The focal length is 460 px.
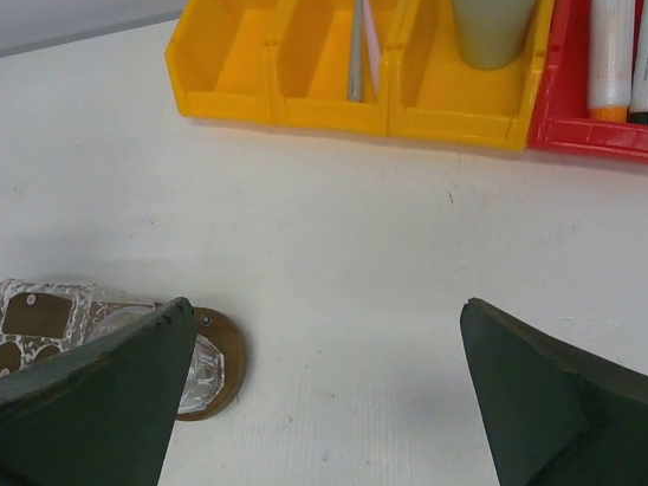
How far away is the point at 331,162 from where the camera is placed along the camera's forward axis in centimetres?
46.9

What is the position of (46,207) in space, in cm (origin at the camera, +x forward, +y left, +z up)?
(56.8, 34.1, 4.4)

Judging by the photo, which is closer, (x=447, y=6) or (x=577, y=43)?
(x=577, y=43)

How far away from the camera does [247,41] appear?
55.1 centimetres

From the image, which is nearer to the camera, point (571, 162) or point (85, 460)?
point (85, 460)

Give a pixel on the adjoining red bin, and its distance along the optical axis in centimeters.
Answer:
(615, 138), 35.4 centimeters

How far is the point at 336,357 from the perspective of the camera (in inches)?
15.79

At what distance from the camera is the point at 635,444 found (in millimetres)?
63

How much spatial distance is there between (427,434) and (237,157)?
336 mm

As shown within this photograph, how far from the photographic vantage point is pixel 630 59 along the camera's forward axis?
1.189 ft

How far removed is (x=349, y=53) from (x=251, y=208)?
18.4cm

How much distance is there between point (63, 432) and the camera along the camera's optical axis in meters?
0.076

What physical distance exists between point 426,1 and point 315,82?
0.138 m

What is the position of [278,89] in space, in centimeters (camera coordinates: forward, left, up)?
(45.0, 4.4, 14.9)

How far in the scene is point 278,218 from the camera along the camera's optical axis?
0.466 meters

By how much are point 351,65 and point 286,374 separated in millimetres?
304

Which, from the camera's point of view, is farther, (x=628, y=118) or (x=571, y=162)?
(x=571, y=162)

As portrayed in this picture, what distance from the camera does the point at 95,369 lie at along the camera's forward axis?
3.44 inches
